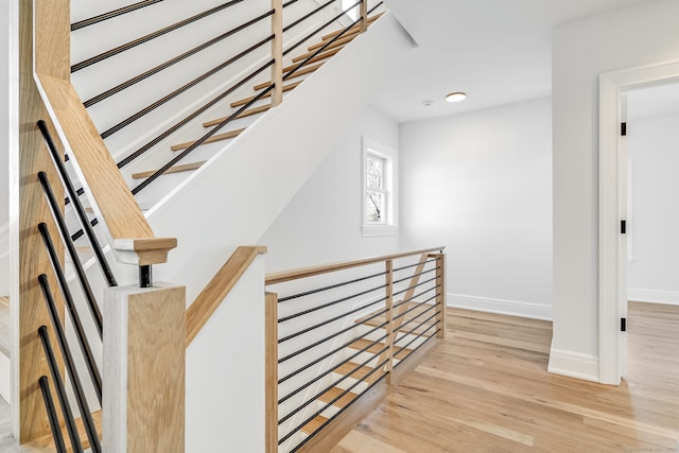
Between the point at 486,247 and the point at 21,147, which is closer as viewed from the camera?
the point at 21,147

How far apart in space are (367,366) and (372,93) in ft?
7.91

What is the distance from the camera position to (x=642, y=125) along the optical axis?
16.2 ft

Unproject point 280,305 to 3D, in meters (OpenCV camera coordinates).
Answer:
(-0.52, 0.69, 3.15)

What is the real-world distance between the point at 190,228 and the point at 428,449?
5.14 feet

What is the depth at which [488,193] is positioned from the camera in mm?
4570

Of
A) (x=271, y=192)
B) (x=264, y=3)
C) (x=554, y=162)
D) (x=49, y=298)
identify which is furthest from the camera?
(x=264, y=3)

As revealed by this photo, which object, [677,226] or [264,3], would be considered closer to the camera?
[264,3]

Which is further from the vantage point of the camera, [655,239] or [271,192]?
[655,239]

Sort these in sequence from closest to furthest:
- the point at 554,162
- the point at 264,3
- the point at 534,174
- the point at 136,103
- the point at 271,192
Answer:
the point at 271,192
the point at 136,103
the point at 554,162
the point at 264,3
the point at 534,174

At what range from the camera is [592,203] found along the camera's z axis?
2.48 m

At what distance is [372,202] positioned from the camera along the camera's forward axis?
484cm

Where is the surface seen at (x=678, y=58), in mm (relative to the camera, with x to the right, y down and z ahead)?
(2139, -1058, 2248)

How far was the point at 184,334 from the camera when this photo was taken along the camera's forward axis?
0.69m

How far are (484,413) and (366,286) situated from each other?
2442 mm

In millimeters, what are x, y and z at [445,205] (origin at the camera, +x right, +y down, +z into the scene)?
(1455, -292, 4910)

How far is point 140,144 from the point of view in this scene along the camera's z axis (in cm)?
224

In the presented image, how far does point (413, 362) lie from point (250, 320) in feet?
5.97

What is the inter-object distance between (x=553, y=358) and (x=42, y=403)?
9.64 ft

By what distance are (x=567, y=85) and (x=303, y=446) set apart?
291cm

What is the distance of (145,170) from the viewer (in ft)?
7.18

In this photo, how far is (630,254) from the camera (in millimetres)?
5051

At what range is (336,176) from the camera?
3941mm
